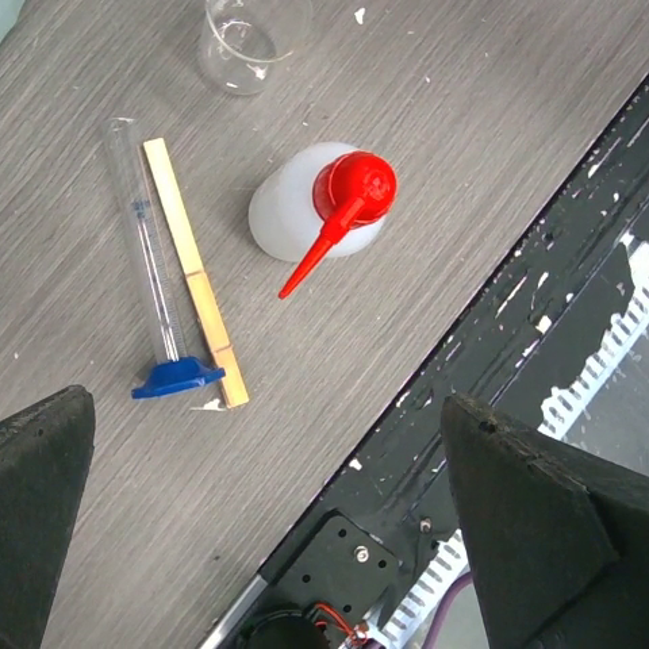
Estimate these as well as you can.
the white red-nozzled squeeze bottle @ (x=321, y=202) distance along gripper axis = 134 mm
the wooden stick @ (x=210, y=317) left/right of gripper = Left
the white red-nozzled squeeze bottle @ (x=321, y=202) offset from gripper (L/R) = Right: 23 mm
